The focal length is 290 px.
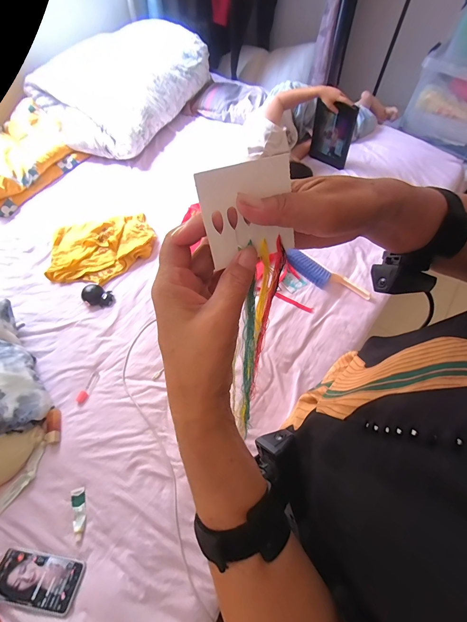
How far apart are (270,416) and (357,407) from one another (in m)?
0.494

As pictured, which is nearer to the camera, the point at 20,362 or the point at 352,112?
the point at 20,362

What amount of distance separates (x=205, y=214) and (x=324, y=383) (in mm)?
321

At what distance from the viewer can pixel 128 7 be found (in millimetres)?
1543

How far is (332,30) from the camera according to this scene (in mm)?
1402

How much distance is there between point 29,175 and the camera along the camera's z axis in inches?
45.12

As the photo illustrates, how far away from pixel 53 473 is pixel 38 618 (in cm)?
23.9

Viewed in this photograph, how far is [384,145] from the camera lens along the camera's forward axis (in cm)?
132.4

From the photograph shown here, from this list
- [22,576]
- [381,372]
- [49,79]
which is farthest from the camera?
[49,79]

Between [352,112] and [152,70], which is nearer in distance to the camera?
[352,112]

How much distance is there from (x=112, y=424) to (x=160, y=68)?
1516 mm

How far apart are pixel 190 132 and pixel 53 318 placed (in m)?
1.049

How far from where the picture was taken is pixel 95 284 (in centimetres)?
92.1

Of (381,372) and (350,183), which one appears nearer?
(350,183)

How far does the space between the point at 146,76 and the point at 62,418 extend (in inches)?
56.96

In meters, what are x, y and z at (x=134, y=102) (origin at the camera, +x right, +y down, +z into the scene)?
(-0.415, -0.873, 1.216)

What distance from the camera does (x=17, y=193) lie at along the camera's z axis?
112.1cm

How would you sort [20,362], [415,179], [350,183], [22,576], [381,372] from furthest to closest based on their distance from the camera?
1. [415,179]
2. [20,362]
3. [22,576]
4. [381,372]
5. [350,183]

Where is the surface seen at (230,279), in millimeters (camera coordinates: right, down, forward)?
(-2, -20, 190)

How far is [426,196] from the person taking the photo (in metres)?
0.243

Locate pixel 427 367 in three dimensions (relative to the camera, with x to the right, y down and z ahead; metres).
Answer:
(0.154, 0.045, 0.231)

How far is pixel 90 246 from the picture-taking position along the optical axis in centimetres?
100.3

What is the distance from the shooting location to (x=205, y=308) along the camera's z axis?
186 mm
